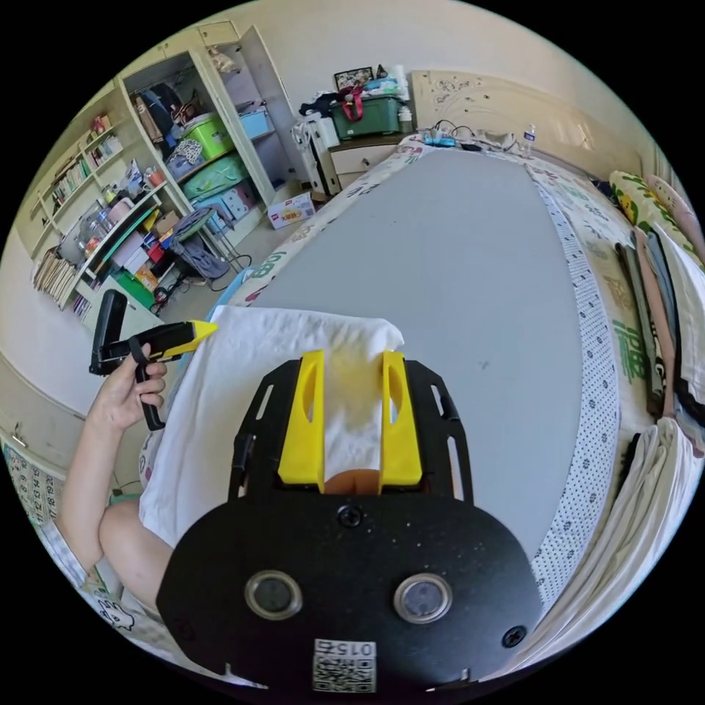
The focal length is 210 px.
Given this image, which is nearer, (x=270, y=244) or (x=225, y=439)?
(x=225, y=439)

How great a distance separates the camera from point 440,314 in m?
0.261

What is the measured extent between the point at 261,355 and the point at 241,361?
0.121ft

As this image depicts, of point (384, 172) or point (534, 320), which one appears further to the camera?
point (384, 172)

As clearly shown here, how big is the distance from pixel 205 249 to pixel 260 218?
843mm

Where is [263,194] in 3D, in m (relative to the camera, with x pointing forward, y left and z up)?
(1.782, 1.042, 1.856)

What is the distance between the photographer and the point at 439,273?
29.8cm

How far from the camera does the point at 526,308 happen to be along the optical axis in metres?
0.239

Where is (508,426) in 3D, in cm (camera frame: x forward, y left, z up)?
(17.6, -16.2, -7.2)

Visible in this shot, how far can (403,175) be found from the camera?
0.608 metres

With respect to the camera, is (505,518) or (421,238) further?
(421,238)

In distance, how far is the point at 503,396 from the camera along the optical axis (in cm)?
19.2

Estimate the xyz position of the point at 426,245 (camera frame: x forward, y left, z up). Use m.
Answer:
(0.336, -0.131, 0.207)

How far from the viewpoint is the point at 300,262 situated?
38.2 cm

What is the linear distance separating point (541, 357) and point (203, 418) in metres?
0.478

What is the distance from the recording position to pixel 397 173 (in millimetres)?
628

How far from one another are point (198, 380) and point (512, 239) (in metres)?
0.662

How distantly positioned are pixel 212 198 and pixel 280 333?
8.298ft

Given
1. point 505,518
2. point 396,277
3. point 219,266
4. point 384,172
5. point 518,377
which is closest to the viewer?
point 505,518

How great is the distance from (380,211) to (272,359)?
438mm

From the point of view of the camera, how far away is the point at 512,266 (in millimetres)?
281

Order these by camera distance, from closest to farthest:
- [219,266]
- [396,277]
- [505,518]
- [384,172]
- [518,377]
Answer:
[505,518]
[518,377]
[396,277]
[384,172]
[219,266]

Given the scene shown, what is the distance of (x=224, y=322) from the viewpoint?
34.4cm
